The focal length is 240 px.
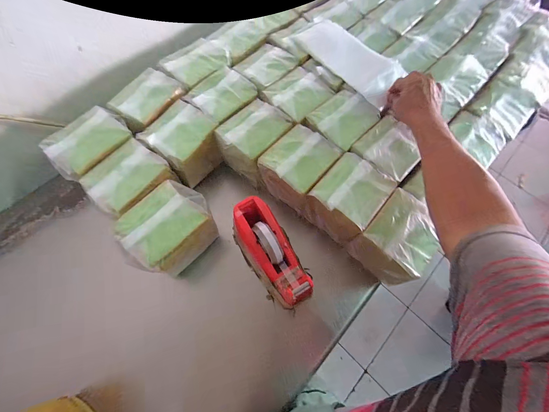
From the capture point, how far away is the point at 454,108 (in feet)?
1.687

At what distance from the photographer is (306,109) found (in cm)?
50.8

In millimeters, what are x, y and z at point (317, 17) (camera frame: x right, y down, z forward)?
(113, -495, 627)

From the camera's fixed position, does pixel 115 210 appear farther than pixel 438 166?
Yes

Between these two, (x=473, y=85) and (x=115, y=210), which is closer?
(x=115, y=210)

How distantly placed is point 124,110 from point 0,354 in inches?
23.31

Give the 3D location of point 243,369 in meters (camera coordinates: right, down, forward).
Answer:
(-0.062, 0.330, 0.483)

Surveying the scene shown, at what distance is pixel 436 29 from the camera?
0.629 metres

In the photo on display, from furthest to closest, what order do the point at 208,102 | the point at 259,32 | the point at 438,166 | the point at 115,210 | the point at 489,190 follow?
the point at 259,32, the point at 208,102, the point at 115,210, the point at 438,166, the point at 489,190

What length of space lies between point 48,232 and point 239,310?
45.5 centimetres

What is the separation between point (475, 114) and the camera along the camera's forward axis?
0.513 m

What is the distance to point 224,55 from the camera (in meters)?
0.564

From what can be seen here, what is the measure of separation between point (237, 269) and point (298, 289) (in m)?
0.227

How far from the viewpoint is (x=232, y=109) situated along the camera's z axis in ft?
1.701

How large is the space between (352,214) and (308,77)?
1.092 feet

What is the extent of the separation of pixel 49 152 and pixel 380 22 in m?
0.808

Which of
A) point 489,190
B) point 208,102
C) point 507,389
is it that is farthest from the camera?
point 208,102

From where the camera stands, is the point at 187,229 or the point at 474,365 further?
the point at 187,229

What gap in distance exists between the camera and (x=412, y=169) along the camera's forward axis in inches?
18.18

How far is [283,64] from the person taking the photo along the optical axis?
56.4 centimetres

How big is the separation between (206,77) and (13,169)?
0.537 m

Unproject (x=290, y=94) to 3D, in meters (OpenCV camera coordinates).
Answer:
(0.035, -0.241, 0.516)

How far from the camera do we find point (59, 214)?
528 mm
